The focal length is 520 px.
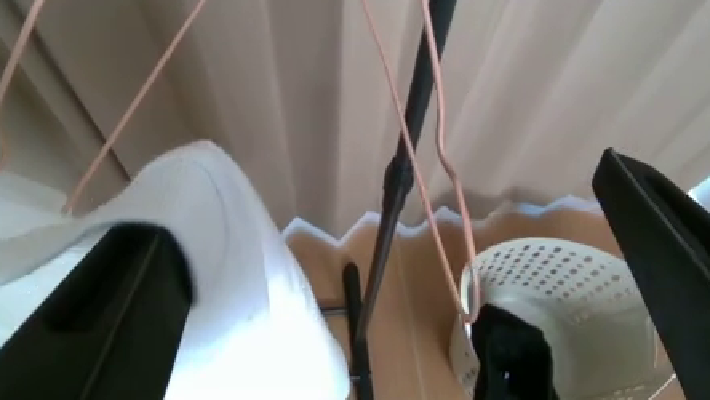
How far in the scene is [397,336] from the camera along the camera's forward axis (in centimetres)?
131.2

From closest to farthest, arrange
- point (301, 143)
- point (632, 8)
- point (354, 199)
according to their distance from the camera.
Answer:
1. point (632, 8)
2. point (301, 143)
3. point (354, 199)

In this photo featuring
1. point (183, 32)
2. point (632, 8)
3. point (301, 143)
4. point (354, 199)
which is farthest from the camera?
point (354, 199)

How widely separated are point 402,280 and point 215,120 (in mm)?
712

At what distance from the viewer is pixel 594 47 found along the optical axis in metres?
0.841

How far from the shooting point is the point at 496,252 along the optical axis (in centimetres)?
108.1

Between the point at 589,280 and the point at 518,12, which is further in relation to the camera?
the point at 589,280

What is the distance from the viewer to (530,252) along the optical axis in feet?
3.631

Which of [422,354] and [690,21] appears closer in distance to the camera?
[690,21]

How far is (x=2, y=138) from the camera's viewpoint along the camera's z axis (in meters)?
0.815

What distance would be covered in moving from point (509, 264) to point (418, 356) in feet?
1.116

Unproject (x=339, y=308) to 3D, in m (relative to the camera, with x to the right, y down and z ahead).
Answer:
(-0.036, 0.274, 1.330)

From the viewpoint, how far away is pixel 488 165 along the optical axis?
1162mm

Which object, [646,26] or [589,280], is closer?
[646,26]

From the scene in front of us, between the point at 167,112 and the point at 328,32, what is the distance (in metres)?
0.322

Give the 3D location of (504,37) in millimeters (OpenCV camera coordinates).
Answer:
(233, -252, 795)

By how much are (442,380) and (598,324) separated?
0.390m

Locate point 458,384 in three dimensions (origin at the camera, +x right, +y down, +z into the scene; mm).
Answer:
(253, 450, 1262)

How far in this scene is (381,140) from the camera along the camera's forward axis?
1032 mm

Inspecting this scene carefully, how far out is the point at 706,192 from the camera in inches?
53.17

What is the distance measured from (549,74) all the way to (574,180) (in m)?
0.491

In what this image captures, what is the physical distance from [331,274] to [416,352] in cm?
29.5

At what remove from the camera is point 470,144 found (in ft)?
3.535
